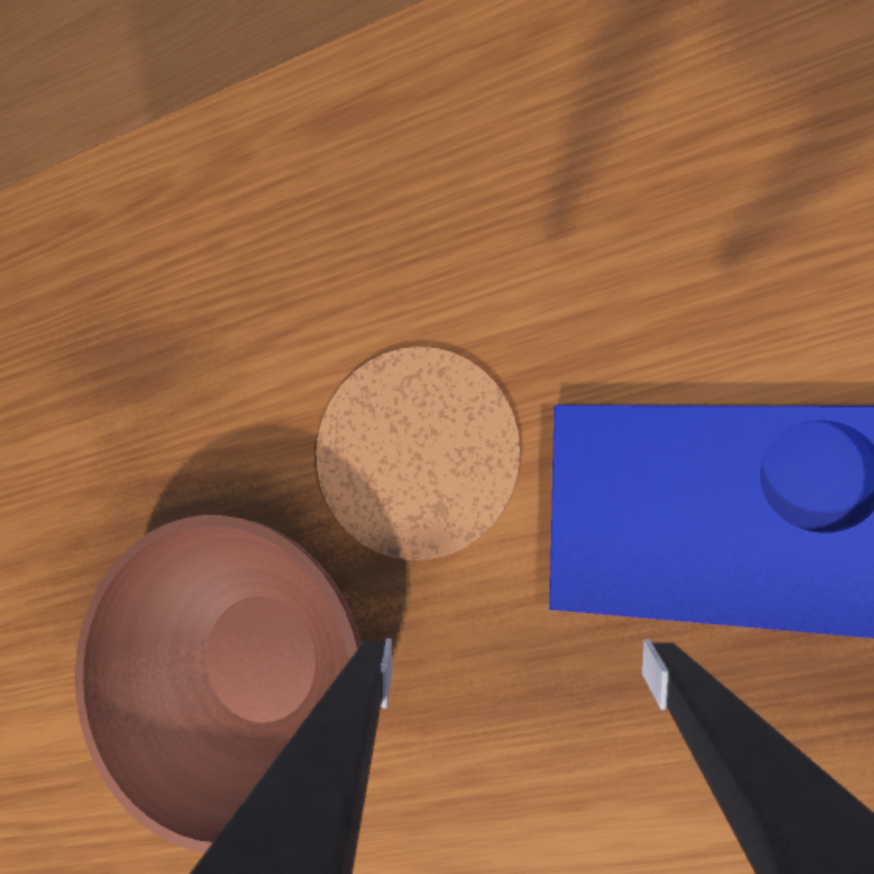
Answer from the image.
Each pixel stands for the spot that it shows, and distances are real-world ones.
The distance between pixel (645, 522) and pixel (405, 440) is 11.3 centimetres.
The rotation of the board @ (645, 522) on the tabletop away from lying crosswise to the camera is 2°.
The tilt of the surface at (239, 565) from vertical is 52°.
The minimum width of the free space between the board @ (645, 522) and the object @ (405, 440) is 1.5 centimetres.
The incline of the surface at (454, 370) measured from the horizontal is 0°.
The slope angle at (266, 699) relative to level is 0°.
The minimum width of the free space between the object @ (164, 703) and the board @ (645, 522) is 8.0 centimetres.
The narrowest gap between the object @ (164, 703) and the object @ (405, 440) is 2.5 centimetres.
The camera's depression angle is 73°.
